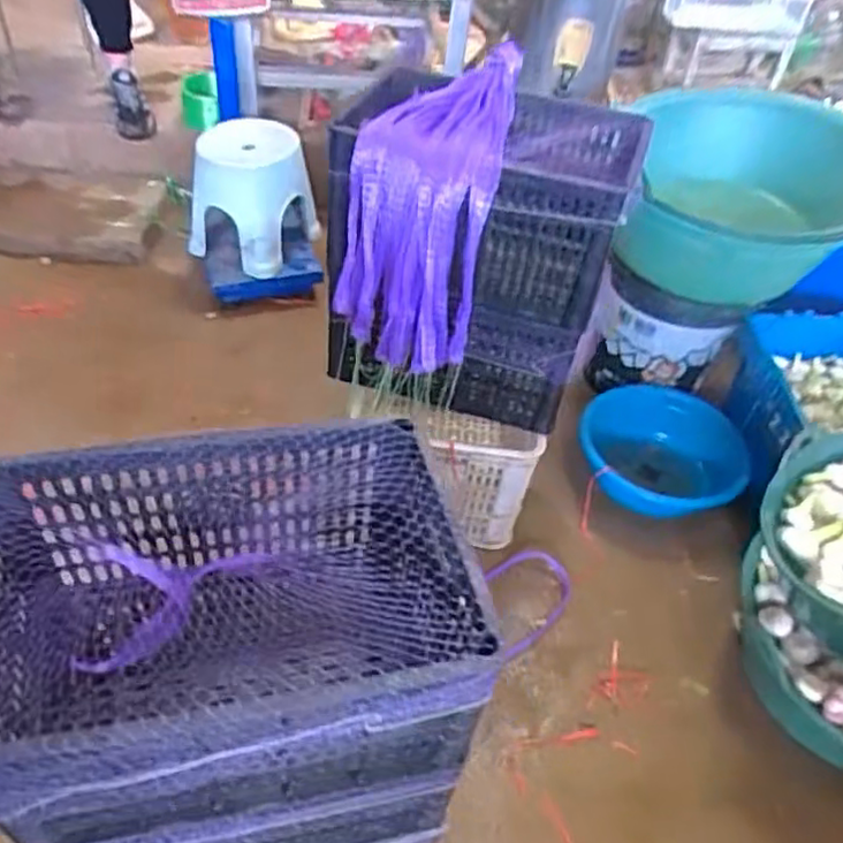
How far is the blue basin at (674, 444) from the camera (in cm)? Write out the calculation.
Edge pixels: (581, 451), (748, 451)
Actual size ≈ 36.3 cm
Size in the image = 748 - 581 = 167 px
Focal length ≈ 720 px
Depth = focal length × actual size / size in the image = 720 × 36.3 / 167 = 156.5 cm
